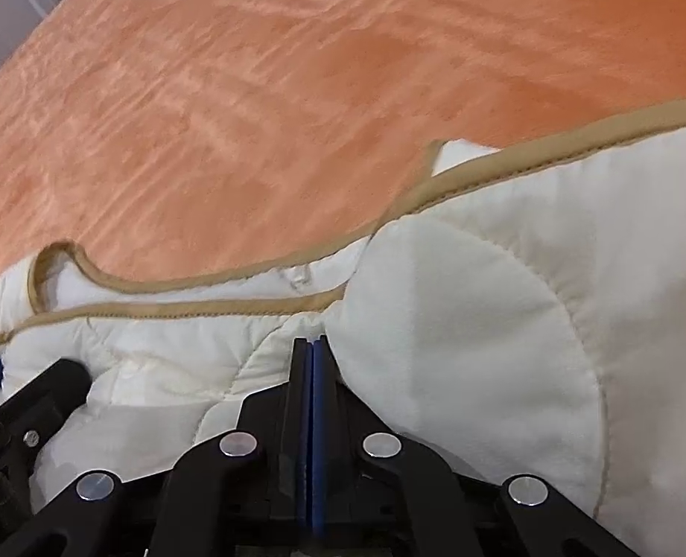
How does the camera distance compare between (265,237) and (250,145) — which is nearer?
(265,237)

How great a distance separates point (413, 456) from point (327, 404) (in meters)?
0.023

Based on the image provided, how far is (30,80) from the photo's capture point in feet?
1.316

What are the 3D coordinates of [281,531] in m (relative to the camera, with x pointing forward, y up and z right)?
(0.068, -0.042, -0.010)

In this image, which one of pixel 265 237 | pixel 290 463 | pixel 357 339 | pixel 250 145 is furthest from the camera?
pixel 250 145

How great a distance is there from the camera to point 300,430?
8.6 cm

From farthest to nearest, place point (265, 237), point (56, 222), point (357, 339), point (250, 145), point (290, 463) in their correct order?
point (56, 222) > point (250, 145) > point (265, 237) > point (357, 339) > point (290, 463)

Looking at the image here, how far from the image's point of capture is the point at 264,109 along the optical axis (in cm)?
19.2

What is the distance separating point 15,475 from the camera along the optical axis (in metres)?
0.092

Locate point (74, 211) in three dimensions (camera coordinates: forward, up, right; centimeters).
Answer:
(20.9, 3.3, -13.9)

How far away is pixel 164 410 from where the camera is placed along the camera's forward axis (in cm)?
12.2

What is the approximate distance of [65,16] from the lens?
1.783ft

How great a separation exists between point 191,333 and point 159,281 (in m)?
0.035

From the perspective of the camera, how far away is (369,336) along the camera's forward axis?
0.104 m

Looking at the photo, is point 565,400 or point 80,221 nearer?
point 565,400

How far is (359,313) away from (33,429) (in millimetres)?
103

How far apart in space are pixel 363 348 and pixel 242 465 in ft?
0.136

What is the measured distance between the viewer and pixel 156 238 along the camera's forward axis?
0.564ft

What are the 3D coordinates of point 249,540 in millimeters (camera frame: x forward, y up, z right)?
(70, -46, -16)

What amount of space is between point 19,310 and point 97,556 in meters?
0.160

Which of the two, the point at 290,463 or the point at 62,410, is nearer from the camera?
the point at 290,463

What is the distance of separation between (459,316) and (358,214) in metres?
0.061

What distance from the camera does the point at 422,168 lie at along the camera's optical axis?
5.34 inches
